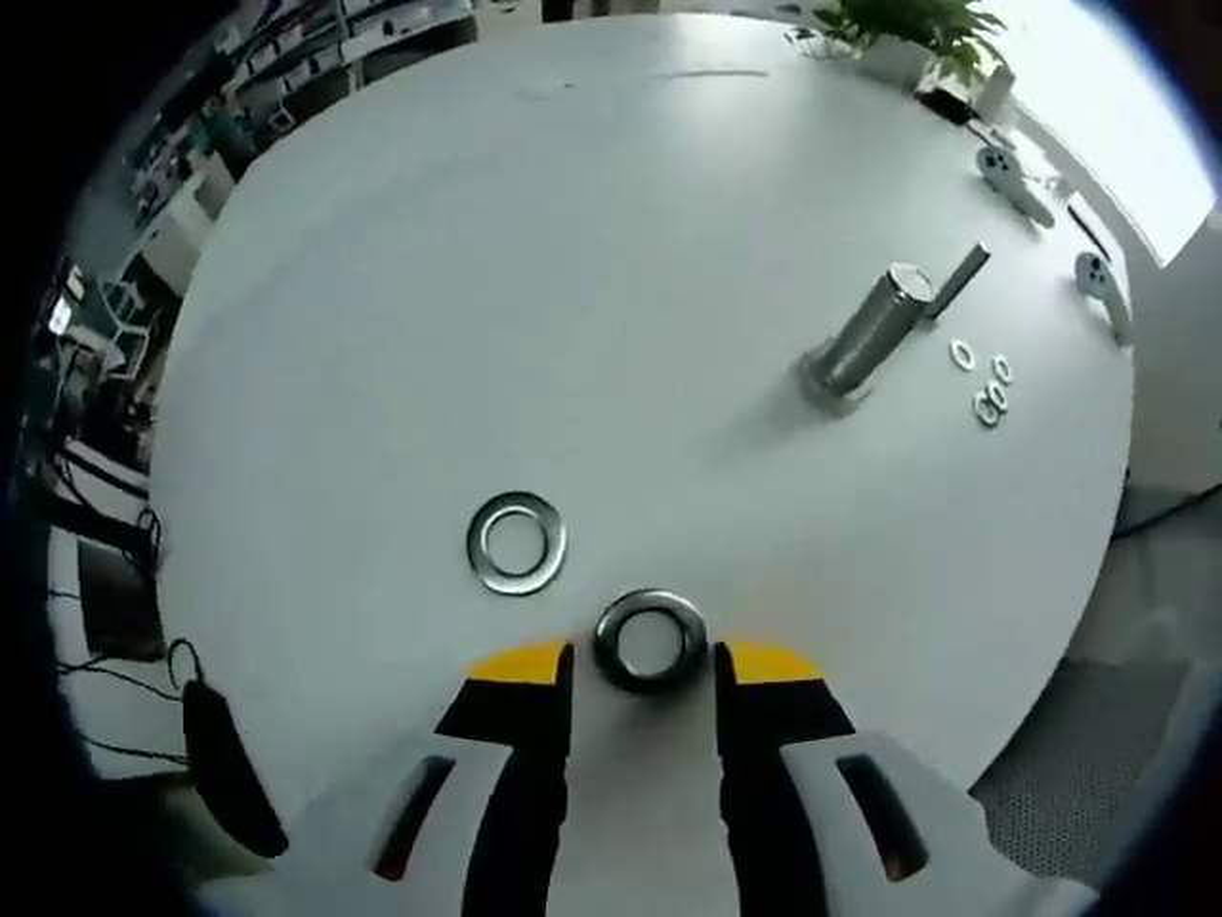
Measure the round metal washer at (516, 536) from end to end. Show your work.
Real size: about 3.7 cm
Edge pixels: (516, 491), (516, 595)
Size in pixels = 595 - 491 = 104 px
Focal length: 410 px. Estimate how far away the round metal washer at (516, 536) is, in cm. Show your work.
Depth = focal length * real size / size in pixels = 410 * 3.7 / 104 = 14.6 cm
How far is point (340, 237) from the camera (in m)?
0.19
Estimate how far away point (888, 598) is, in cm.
13.3
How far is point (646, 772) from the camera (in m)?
0.12
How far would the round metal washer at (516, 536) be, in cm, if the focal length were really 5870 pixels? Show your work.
Depth = focal length * real size / size in pixels = 5870 * 3.7 / 104 = 208.8 cm
